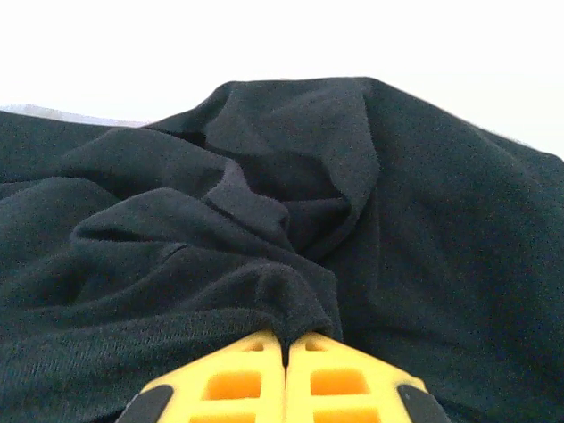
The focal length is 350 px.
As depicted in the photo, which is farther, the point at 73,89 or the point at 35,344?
the point at 73,89

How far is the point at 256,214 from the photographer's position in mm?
142

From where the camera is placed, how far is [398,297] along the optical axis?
15.5 centimetres

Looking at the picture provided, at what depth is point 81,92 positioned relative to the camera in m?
0.278

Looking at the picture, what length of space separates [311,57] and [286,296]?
189 mm

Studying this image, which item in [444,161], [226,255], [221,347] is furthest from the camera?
[444,161]

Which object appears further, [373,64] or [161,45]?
[161,45]

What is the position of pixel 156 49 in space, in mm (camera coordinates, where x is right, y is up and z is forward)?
(-97, 125, 270)

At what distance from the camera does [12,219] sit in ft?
0.529

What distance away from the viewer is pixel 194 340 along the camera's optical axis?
86 mm

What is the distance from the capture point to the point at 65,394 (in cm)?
8.3

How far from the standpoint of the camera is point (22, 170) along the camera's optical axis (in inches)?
9.31

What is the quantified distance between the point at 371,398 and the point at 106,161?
0.205m

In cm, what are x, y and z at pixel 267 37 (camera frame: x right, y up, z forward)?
(-1.0, 12.3, 24.8)

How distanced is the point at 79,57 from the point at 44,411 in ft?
0.960

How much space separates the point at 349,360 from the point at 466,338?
4.11 inches

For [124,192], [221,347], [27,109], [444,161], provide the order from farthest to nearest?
[27,109] → [124,192] → [444,161] → [221,347]

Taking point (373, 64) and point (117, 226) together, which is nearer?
point (117, 226)

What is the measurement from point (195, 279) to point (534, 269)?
0.439 ft

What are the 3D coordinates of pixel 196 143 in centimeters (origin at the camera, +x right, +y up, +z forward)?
(-5.1, 4.1, 21.0)

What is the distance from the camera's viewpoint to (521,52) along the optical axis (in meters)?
0.203

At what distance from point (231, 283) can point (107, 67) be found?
25.3 centimetres

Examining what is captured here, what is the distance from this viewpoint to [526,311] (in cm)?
14.1
